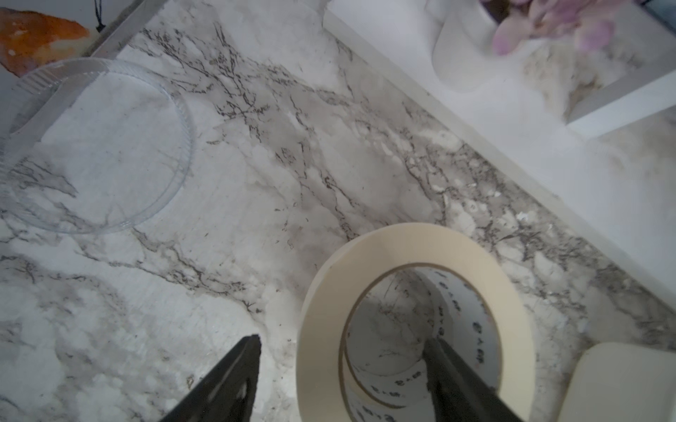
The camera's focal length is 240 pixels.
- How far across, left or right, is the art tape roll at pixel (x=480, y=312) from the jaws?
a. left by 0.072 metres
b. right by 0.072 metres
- b
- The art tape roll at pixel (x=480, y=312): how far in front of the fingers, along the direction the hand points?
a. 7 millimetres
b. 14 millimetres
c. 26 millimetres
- c
